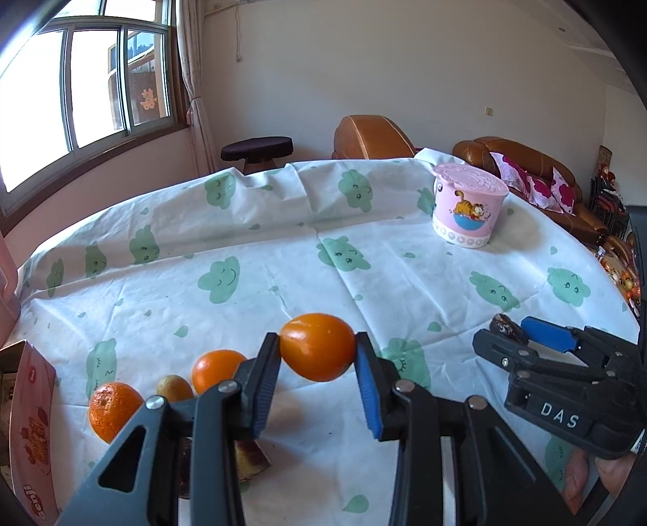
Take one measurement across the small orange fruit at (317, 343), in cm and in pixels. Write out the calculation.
True size: about 3.3 cm
Edge pixels: (317, 313), (317, 381)
Size in pixels = 381 - 313 = 68 px
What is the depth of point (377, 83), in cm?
171.9
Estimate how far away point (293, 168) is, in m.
0.320
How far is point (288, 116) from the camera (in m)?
1.963
